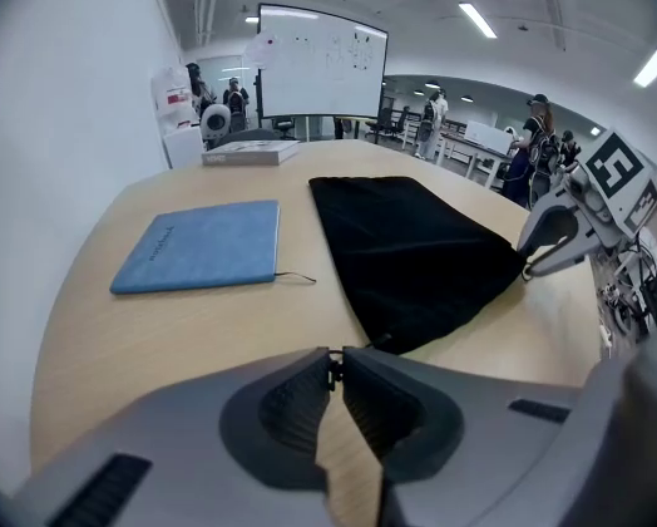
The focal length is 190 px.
Question: how far is it point (172, 201) to point (336, 175)
(A) 6.6 inches
(B) 3.0 inches
(C) 14.3 inches
(D) 30.9 inches
Answer: C

Question: Taking depth into account, what's the distance between point (316, 340) and point (493, 323)?
(A) 6.9 inches
(B) 10.8 inches
Answer: A

Question: Which one is farther, camera-wise: point (414, 241) or point (336, 175)?
(A) point (336, 175)
(B) point (414, 241)
Answer: A

Question: How far into the scene is point (459, 104), counting from the camera?
(A) 133.7 inches
(B) 282.4 inches
(C) 194.3 inches
(D) 92.0 inches
Answer: A

Question: If you stretched a string from point (414, 241) straight to point (241, 382), how long would it be?
(A) 6.0 inches
(B) 9.0 inches
Answer: B

